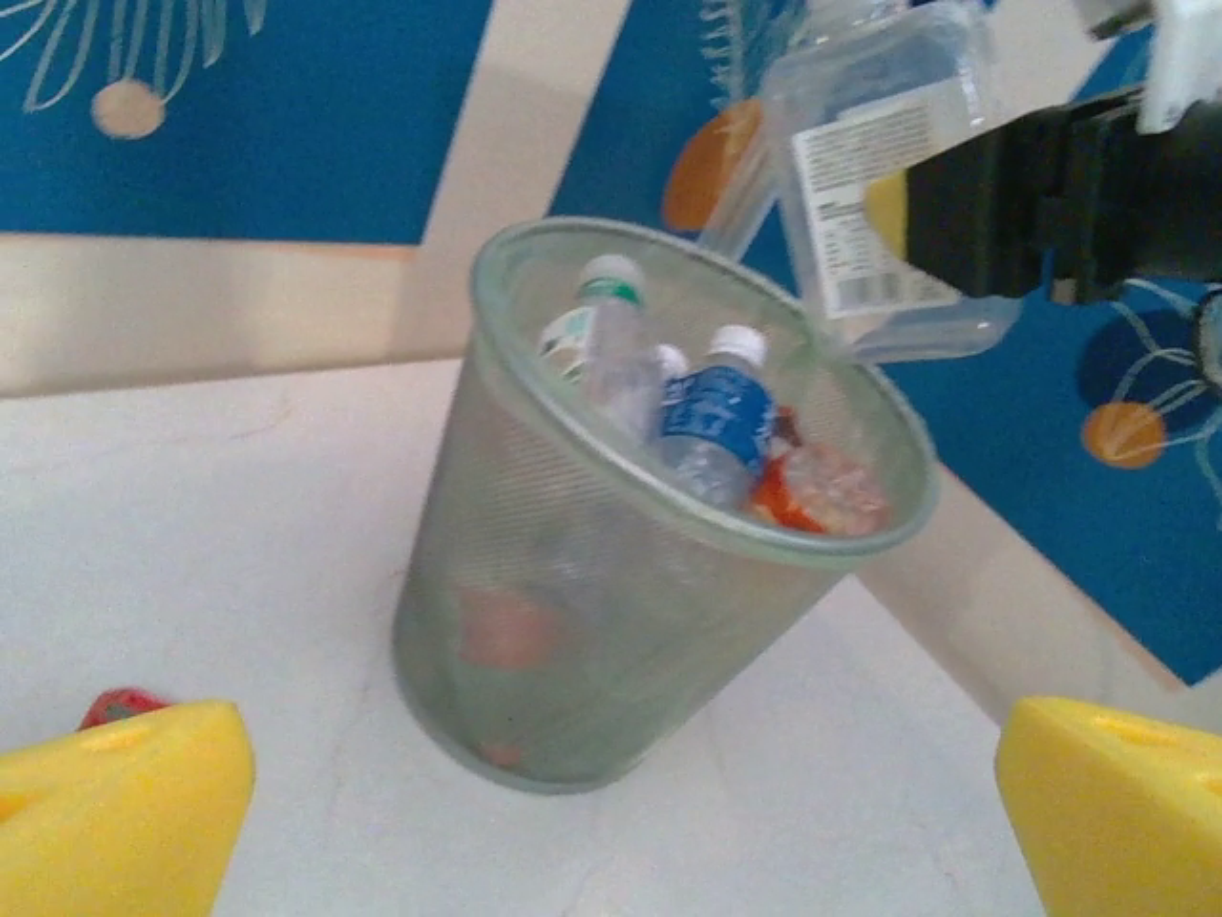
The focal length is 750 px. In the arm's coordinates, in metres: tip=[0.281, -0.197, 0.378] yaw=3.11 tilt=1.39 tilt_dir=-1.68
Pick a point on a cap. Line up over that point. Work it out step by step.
Cap: at (745, 342)
Going straight down, the gripper lands: below the picture
Error right in the picture ≈ 0.111 m
Error up in the picture ≈ 0.323 m
Picture right, in the arm's axes = (cos(yaw), sin(yaw)) = (cos(3.11), sin(3.11)) = (-1.000, 0.032)
Picture up, in the arm's axes = (-sin(yaw), cos(yaw)) = (-0.032, -1.000)
Move = error right × picture right + error up × picture up = 0.111 × (-1.000, 0.032) + 0.323 × (-0.032, -1.000) = (-0.121, -0.319) m
Target = tip + move = (0.281, -0.197) + (-0.121, -0.319) = (0.160, -0.516) m
Distance to move = √((-0.121)² + (-0.319)²) = 0.341 m
Already lined up (within 0.02 m)? 0.341 ≥ 0.02, so no
